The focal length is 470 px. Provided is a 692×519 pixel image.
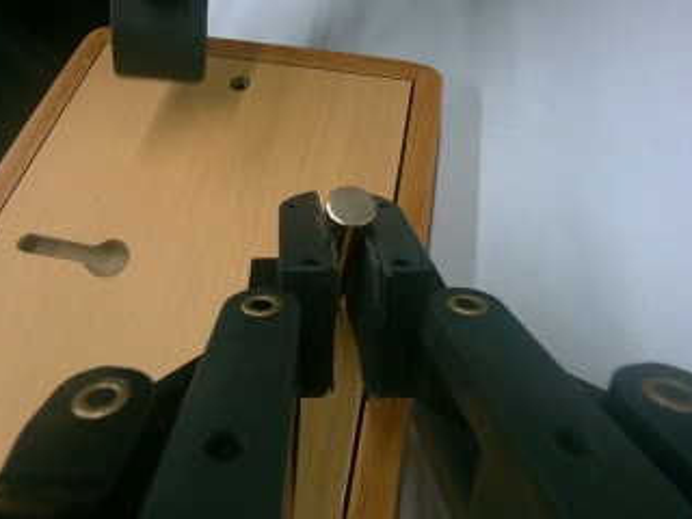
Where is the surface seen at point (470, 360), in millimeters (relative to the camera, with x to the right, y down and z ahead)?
(16, 13, 62)

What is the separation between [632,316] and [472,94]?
0.305 ft

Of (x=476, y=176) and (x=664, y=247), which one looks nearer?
(x=664, y=247)

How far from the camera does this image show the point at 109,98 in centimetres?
14.2

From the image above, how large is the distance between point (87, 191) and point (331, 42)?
0.151 m

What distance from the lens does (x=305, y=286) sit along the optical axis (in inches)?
3.09

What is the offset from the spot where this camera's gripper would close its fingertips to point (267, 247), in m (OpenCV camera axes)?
(-0.015, 0.002, 0.007)

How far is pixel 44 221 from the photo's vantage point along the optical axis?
0.381 feet

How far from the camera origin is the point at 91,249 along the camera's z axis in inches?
4.40

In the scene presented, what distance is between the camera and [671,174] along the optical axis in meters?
0.118

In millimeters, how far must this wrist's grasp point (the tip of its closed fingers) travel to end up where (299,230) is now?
18

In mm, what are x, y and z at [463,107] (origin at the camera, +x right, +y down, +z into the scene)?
(40, -52, 164)

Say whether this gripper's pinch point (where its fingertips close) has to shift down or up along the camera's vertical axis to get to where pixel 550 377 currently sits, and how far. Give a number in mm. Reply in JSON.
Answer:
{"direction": "down", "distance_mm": 19}

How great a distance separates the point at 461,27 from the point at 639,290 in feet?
0.418

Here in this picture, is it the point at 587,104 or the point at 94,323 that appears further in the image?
the point at 587,104

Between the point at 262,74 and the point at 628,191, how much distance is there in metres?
0.110

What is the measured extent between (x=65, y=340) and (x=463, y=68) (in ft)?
0.512

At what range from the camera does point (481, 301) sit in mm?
74

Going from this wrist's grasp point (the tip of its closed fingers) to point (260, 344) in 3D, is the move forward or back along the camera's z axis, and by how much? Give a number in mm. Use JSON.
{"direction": "back", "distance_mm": 46}

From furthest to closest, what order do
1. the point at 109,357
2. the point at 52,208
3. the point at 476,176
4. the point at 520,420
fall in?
the point at 476,176 → the point at 52,208 → the point at 109,357 → the point at 520,420

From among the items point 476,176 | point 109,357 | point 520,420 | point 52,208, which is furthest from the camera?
point 476,176

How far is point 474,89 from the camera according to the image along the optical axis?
0.166 metres

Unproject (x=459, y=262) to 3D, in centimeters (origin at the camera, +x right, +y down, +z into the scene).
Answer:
(3.1, 0.1, 13.3)

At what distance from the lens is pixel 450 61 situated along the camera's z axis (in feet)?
0.590

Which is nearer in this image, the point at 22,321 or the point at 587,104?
the point at 22,321

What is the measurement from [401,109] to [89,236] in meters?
0.097

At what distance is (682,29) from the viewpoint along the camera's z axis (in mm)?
138
